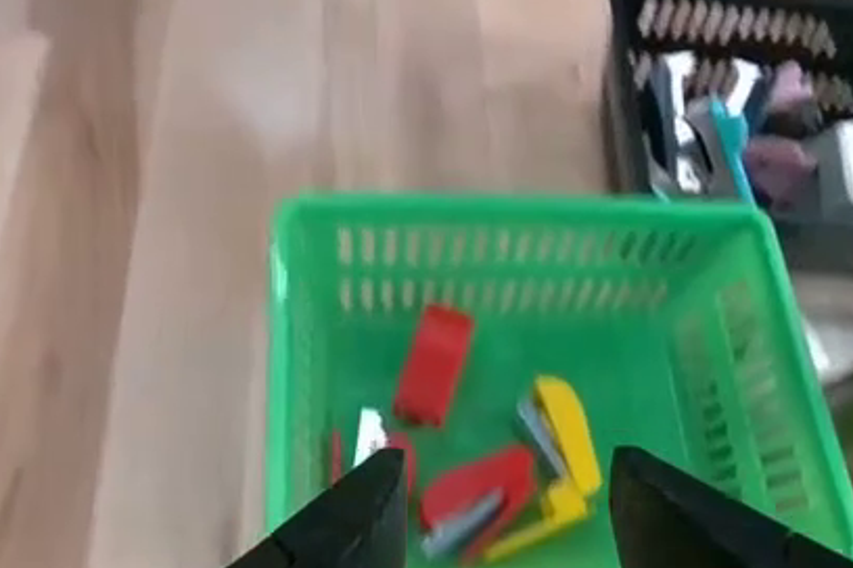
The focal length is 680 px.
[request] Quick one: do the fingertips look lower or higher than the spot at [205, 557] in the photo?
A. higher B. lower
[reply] A.
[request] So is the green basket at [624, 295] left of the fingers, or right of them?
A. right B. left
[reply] A.
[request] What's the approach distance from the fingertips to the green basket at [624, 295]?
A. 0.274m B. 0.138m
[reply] B.
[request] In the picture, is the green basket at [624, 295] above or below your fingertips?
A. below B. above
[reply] B.
